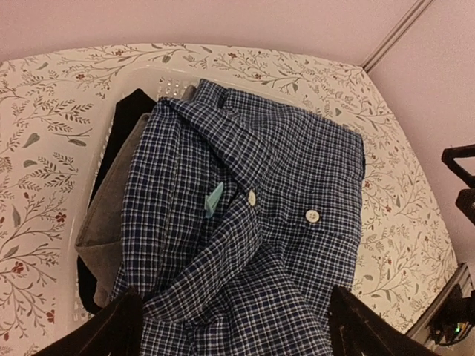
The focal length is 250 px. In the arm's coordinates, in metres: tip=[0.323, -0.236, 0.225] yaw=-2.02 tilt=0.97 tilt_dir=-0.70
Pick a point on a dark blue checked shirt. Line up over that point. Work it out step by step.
Dark blue checked shirt: at (236, 282)
Where the gripper would land: (200, 299)
Gap right in the picture: about 0.029 m
Gap up in the picture: about 0.014 m
Picture right, in the arm's axes = (cos(yaw), sin(yaw)) = (cos(-2.02), sin(-2.02)) = (-0.434, -0.901)
Picture up, in the arm's axes = (-sin(yaw), cos(yaw)) = (0.901, -0.434)
Move = gap right * picture right + gap up * picture up = 0.029 * (-0.434, -0.901) + 0.014 * (0.901, -0.434) = (0.000, -0.032) m
New position = tip + move = (0.323, -0.236) + (0.000, -0.032) = (0.323, -0.268) m
Distance to move = sqrt(0.000^2 + (-0.032)^2) = 0.032 m
Lined up before the move (within 0.02 m)? 0.032 >= 0.02, so no
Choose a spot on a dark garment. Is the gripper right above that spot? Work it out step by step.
Dark garment: at (134, 105)
Where the gripper would land: (200, 299)
Gap right in the picture: about -0.073 m
Gap up in the picture: about 0.172 m
Picture right, in the arm's axes = (cos(yaw), sin(yaw)) = (cos(-2.02), sin(-2.02)) = (-0.434, -0.901)
Picture up, in the arm's axes = (-sin(yaw), cos(yaw)) = (0.901, -0.434)
Move = gap right * picture right + gap up * picture up = -0.073 * (-0.434, -0.901) + 0.172 * (0.901, -0.434) = (0.187, -0.009) m
New position = tip + move = (0.323, -0.236) + (0.187, -0.009) = (0.510, -0.245) m
Distance to move = sqrt(0.187^2 + (-0.009)^2) = 0.187 m
Lined up (within 0.02 m)? 0.187 >= 0.02, so no
